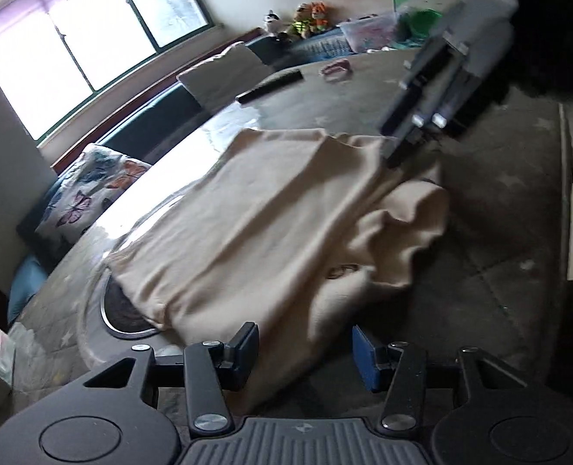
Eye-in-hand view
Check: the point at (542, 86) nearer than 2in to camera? No.
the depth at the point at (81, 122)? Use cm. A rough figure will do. 203
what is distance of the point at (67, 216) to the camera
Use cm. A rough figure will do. 130
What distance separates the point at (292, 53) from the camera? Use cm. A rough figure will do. 222
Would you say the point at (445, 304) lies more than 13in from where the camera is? No.
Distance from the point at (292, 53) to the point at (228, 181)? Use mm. 2263
